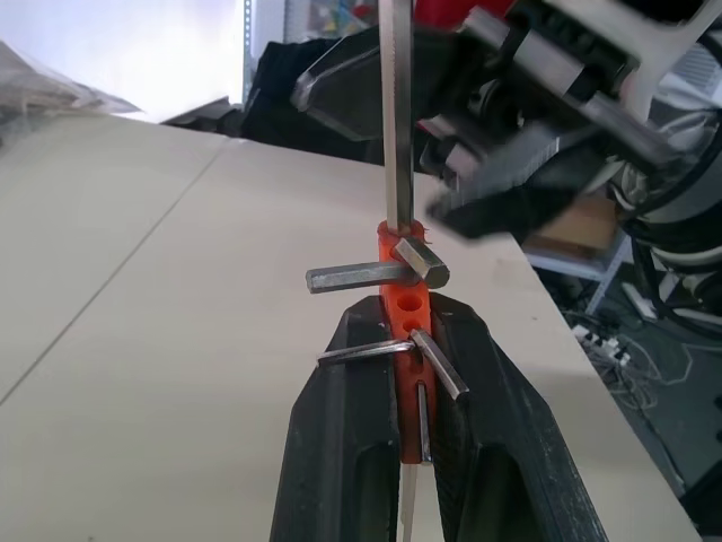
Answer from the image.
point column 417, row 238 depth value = 0.09 m
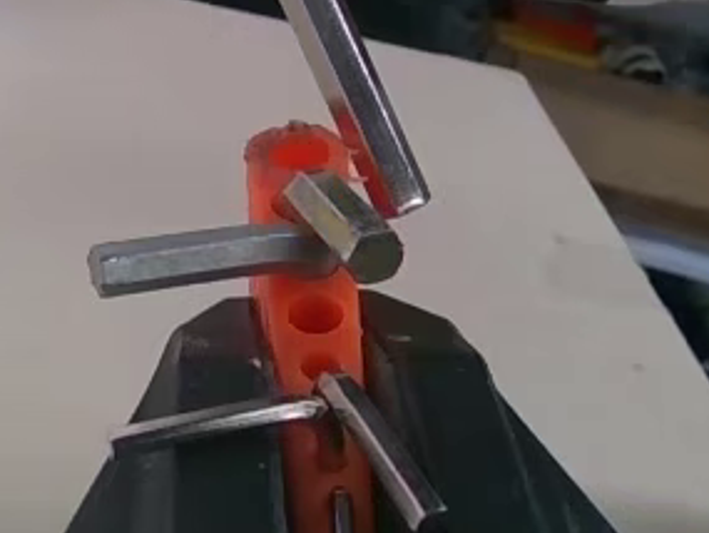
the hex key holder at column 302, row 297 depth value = 0.08 m
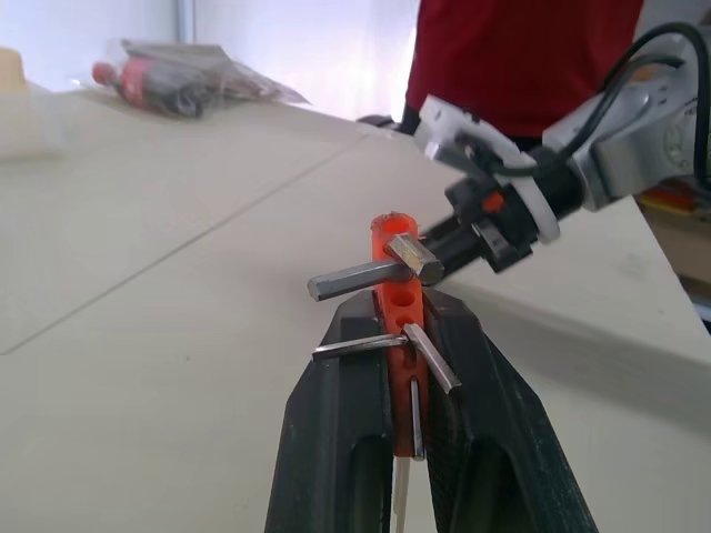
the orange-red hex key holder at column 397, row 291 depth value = 0.08 m
